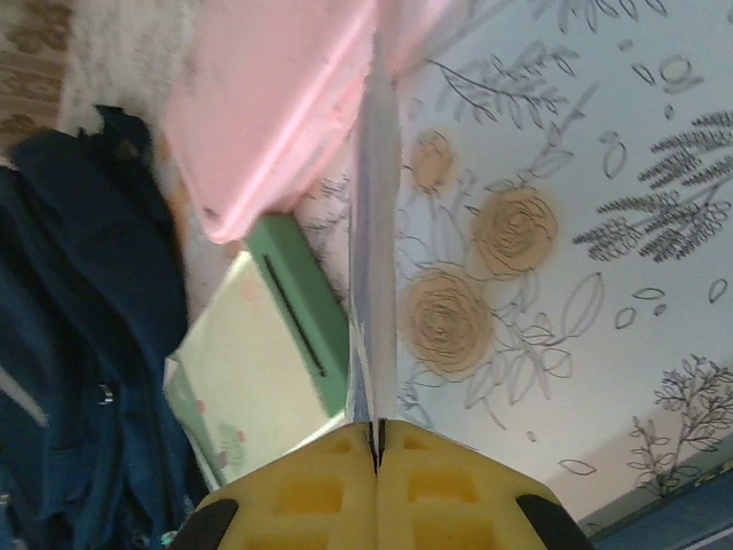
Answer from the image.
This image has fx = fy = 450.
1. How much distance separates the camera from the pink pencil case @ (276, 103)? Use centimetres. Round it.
16cm
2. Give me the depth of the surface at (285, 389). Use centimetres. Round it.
20cm
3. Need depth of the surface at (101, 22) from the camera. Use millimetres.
363mm
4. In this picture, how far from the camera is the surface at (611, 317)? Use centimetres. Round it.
12cm
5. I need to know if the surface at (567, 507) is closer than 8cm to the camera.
no
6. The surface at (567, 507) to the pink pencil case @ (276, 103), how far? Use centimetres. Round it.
17cm
